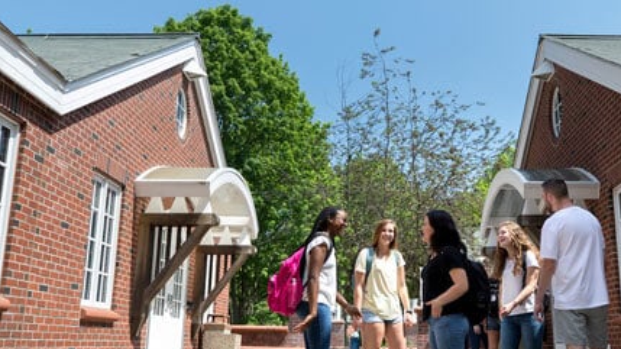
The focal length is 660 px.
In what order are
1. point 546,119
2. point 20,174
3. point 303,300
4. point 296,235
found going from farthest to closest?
point 296,235
point 546,119
point 20,174
point 303,300

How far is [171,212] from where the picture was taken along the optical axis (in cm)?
1081

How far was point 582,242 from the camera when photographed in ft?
15.7

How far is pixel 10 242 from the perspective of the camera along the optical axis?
21.4ft

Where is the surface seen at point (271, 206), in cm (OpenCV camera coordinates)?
(-134, 111, 2336)

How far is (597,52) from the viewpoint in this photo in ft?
30.3

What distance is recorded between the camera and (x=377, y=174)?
63.3 feet

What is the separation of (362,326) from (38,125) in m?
3.90

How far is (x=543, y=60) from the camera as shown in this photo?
457 inches

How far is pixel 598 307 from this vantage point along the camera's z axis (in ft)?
15.5

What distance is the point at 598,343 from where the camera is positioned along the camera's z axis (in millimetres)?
4739

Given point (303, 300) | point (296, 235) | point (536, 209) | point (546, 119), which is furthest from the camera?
point (296, 235)

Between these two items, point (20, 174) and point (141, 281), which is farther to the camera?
point (141, 281)

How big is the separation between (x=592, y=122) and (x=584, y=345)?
5.52m

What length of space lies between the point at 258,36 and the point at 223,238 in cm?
1420

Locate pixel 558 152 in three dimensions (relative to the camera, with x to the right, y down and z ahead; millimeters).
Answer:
(4279, -378, 11174)

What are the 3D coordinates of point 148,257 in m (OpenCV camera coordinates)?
(-2.35, 1.21, 9.90)

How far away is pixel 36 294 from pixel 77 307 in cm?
97

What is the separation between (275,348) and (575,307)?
9211 mm

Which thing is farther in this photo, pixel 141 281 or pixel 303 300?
pixel 141 281

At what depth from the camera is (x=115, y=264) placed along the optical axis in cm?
904

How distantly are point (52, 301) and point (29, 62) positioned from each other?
254 cm

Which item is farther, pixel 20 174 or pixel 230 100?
pixel 230 100
